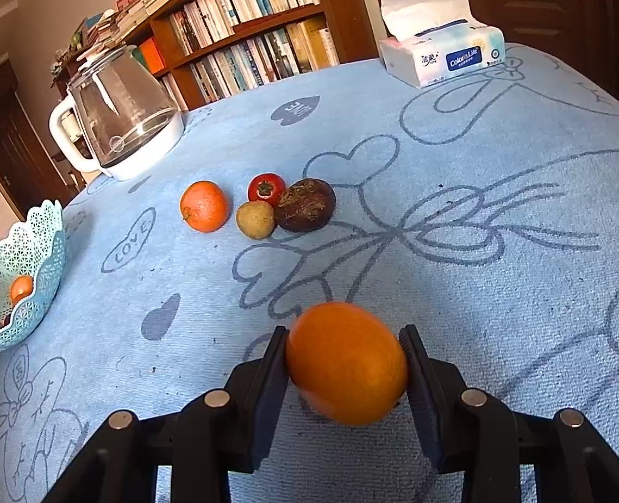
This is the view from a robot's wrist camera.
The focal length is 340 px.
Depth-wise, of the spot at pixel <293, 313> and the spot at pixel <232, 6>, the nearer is the spot at pixel <293, 313>.
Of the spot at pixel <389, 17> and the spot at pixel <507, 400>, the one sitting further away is the spot at pixel <389, 17>.
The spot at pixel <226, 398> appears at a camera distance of 7.8 cm.
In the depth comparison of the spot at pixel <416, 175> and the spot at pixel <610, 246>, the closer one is the spot at pixel <610, 246>.
